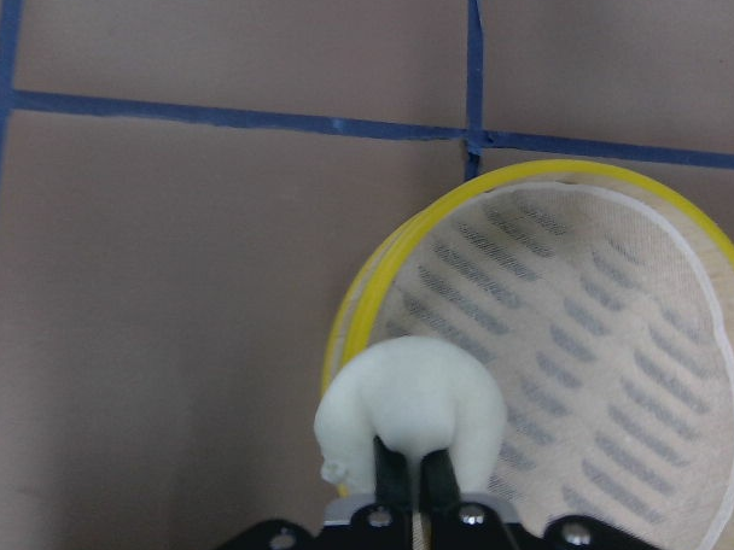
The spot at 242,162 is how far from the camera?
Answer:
28.4 centimetres
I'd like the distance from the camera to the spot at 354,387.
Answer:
16.1 centimetres
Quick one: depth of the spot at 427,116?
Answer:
30.8 centimetres
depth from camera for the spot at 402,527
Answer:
11.3 centimetres
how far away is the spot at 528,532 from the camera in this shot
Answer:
11.7 centimetres
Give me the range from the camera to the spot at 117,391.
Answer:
26.0 centimetres
